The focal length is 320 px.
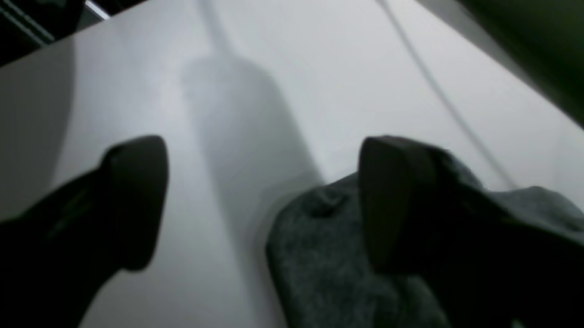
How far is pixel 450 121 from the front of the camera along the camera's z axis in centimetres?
43.6

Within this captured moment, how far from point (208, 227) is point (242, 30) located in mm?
246

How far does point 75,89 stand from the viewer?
25.9 centimetres

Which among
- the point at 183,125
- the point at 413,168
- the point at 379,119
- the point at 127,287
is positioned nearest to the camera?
the point at 413,168

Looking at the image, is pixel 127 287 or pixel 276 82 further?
pixel 276 82

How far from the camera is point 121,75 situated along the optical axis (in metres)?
0.284

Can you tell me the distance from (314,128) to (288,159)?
0.175 feet

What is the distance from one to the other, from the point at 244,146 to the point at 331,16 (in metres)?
0.274

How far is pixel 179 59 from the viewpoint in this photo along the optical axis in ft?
1.048

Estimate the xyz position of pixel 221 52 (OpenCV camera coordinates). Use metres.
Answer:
(-0.076, -0.120, 0.347)

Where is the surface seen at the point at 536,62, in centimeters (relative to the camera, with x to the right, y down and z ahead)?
(42.1, -17.5, 59.7)

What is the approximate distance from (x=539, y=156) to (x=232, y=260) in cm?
45.6

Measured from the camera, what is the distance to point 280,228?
0.250 metres

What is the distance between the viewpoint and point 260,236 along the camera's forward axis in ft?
0.833

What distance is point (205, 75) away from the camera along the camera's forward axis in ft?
1.056

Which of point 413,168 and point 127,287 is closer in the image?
point 413,168

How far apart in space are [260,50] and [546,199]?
38.0 cm

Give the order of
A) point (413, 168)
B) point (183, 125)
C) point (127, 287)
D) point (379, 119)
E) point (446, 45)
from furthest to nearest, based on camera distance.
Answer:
point (446, 45)
point (379, 119)
point (183, 125)
point (127, 287)
point (413, 168)

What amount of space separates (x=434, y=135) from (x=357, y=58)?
13.7 centimetres

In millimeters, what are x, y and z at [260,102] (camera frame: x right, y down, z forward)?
(-32, -63, 331)

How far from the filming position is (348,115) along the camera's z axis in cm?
36.9

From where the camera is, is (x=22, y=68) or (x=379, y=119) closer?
(x=22, y=68)

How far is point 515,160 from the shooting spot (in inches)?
17.47
